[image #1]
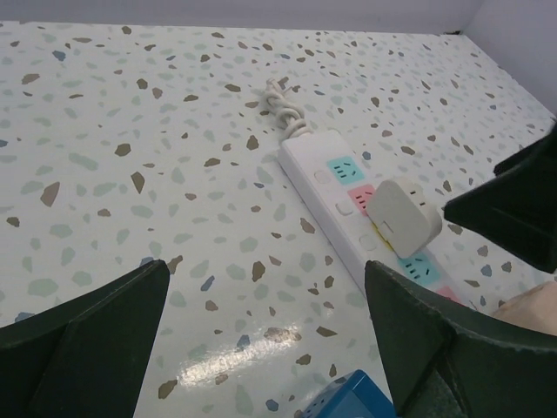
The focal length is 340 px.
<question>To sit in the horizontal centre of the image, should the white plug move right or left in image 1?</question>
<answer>Left.</answer>
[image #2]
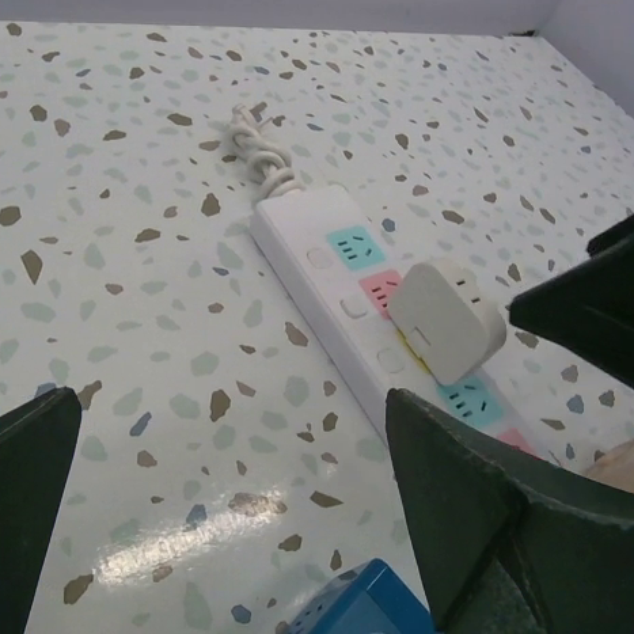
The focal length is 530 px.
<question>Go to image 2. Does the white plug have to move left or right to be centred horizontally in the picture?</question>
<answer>Left.</answer>
